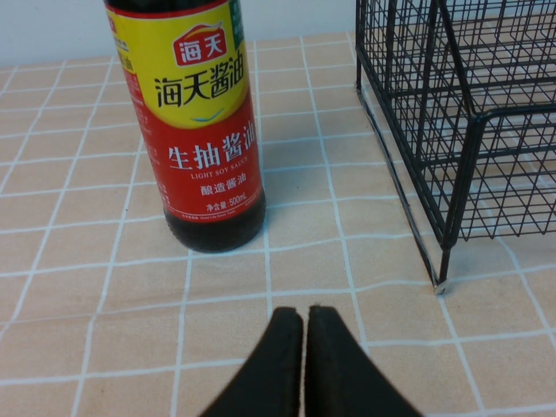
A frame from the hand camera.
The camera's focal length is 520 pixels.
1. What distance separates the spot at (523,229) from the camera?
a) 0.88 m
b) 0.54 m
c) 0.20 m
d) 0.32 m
d
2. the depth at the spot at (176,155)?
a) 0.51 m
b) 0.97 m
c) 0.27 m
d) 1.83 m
c
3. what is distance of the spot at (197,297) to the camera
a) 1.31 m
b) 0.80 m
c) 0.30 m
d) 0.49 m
c
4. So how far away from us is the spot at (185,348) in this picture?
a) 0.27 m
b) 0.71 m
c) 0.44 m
a
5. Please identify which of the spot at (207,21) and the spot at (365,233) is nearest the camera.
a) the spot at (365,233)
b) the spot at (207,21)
b
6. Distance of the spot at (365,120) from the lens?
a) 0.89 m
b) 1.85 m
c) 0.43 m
c
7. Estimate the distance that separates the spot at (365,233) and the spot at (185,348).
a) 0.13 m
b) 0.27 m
a
